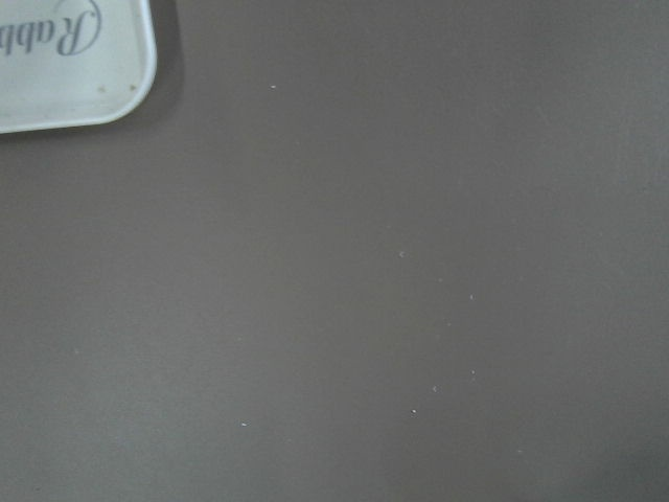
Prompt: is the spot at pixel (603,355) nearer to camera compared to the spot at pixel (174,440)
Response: Yes.

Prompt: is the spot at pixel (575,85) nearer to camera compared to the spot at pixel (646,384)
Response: Yes.

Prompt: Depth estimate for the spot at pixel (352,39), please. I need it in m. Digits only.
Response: 0.239

